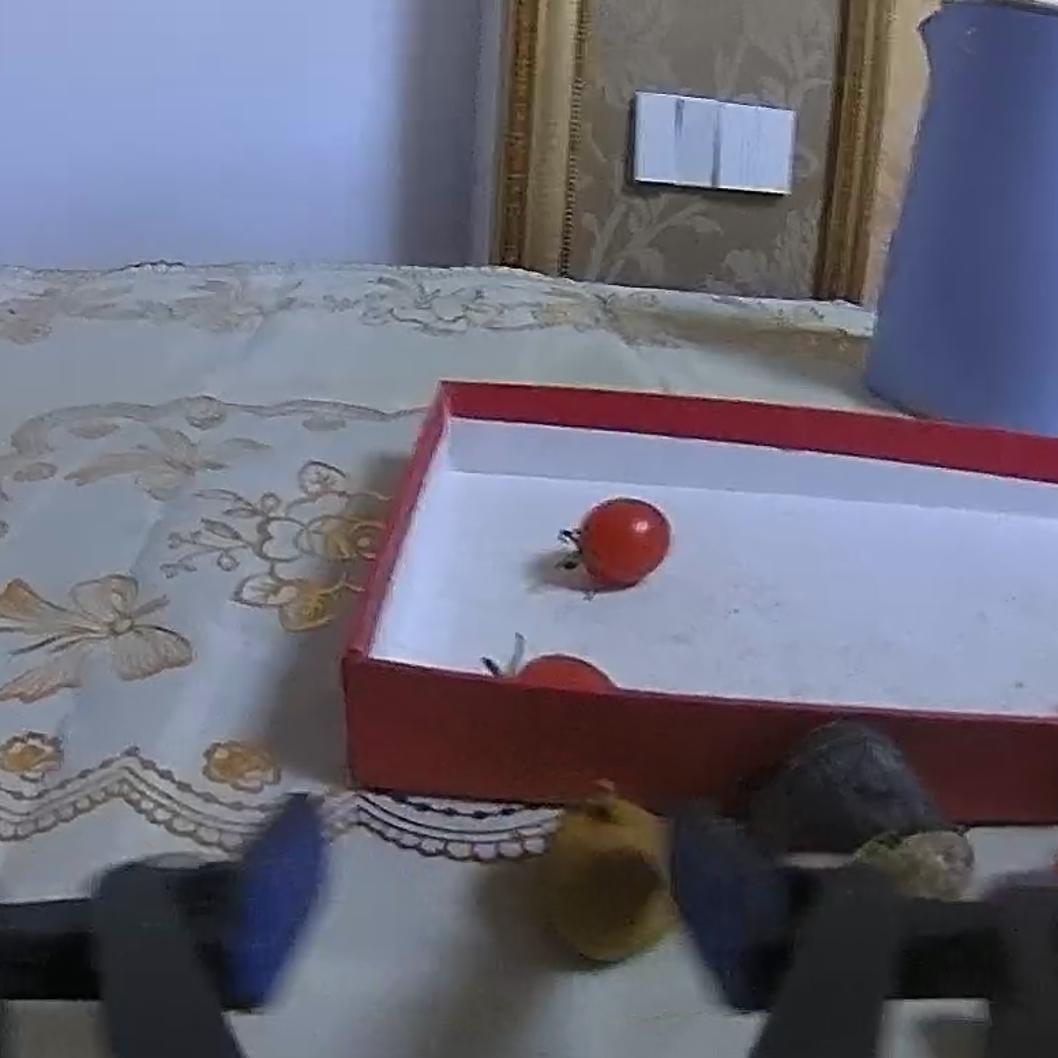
<question>To end up at the small red tomato seen at (x=621, y=539), should the red box seen at (x=931, y=582) be nudged left or right?</question>
<answer>left</answer>
<question>Is the small red tomato seen at (x=621, y=539) narrower than 6.5 centimeters or not? Answer yes or no.</question>
<answer>Yes.</answer>
